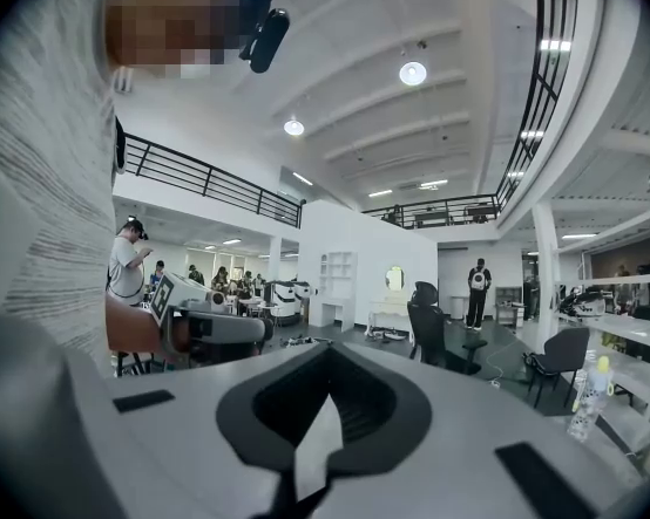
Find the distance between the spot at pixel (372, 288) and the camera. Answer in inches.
Roughly 161.2 in.
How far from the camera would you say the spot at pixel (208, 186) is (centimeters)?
Its depth is about 377.3 cm.
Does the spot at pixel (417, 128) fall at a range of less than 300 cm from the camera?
No
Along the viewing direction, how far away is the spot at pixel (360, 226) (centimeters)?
445.0 cm or so.
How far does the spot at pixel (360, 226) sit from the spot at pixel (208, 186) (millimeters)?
Approximately 3988 mm.
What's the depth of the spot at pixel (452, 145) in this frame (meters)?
The depth is 4.850 m.
